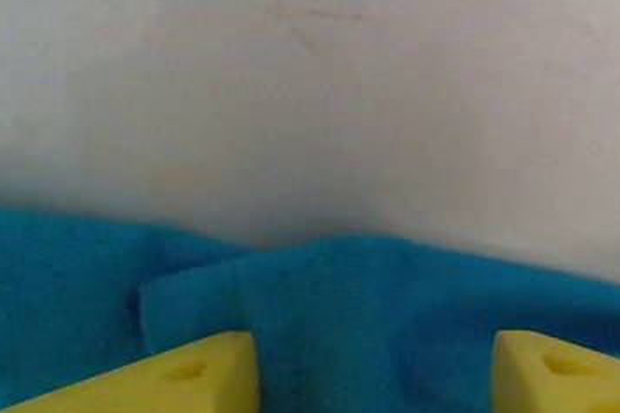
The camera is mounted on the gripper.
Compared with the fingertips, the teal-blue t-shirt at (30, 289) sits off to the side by 4.4 centimeters left.
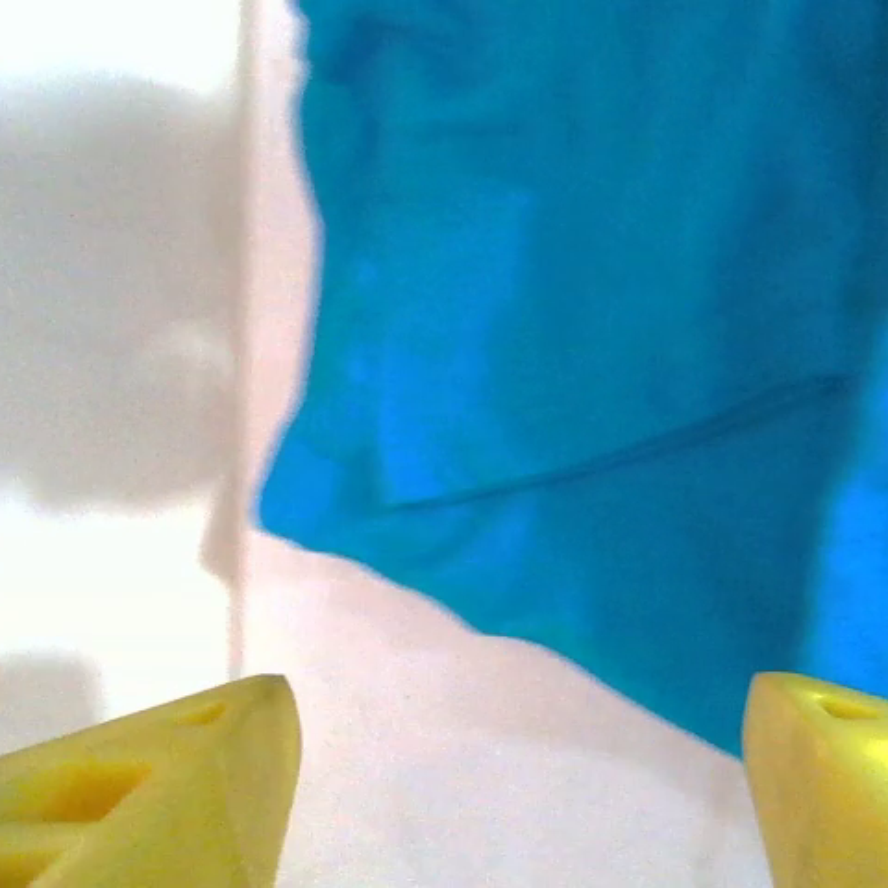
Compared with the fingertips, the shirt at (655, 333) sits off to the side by 3.3 centimeters right.
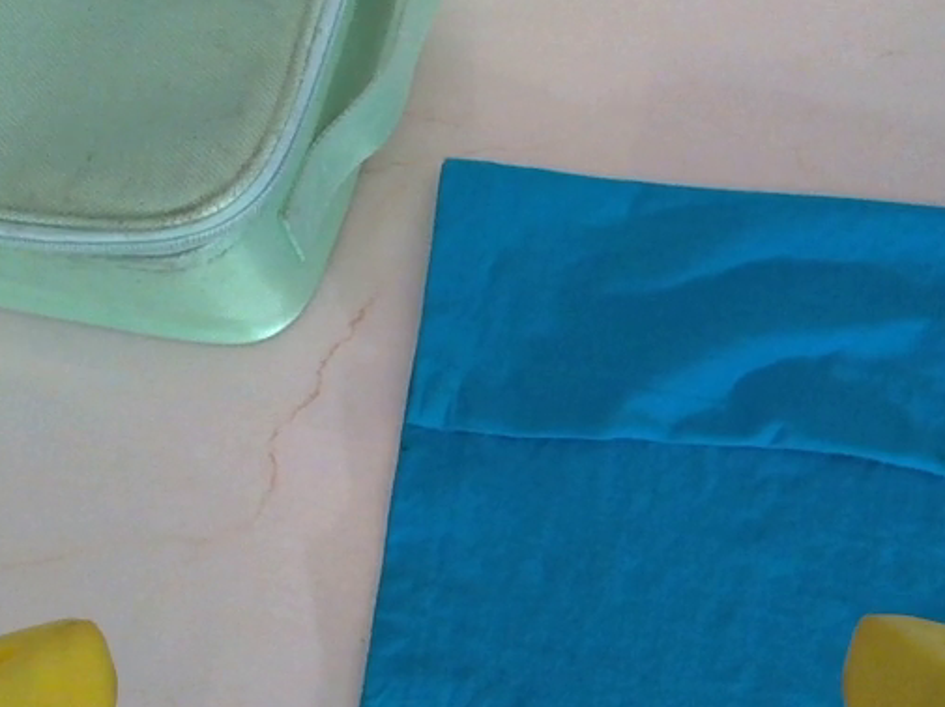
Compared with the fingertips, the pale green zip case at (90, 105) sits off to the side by 12.1 centimeters left.
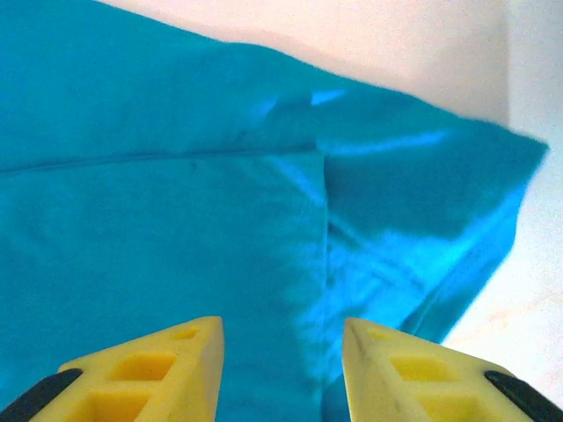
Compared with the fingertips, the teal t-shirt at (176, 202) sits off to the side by 4.8 centimeters left.
